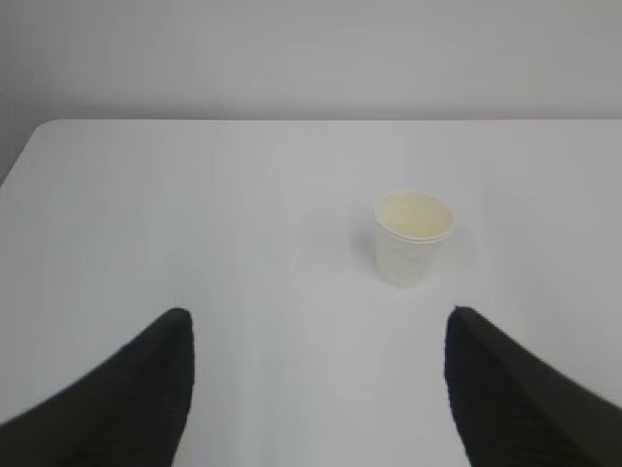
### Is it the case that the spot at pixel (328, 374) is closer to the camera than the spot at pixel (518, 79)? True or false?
True.

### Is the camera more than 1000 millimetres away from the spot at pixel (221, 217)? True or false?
False.

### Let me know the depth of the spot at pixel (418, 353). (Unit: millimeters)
Approximately 449 millimetres.

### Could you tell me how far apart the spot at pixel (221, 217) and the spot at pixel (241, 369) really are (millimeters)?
Approximately 195 millimetres.

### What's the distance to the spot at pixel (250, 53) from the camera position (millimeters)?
Approximately 667 millimetres.

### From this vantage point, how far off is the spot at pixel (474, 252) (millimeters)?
Approximately 538 millimetres.

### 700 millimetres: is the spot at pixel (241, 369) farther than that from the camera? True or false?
False.

